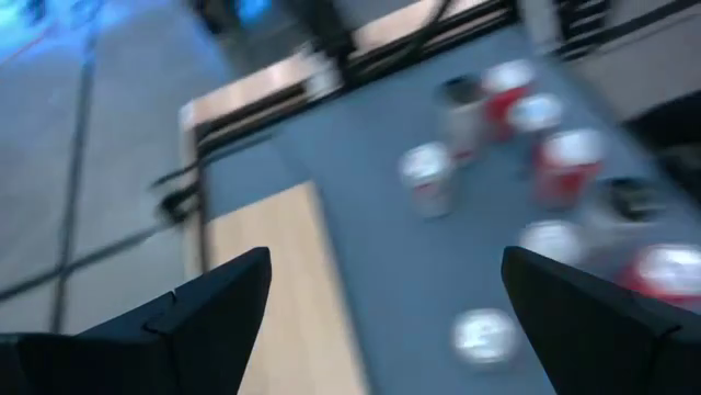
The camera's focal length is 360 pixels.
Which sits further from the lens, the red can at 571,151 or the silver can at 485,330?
the red can
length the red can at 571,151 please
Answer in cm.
10.4 centimetres
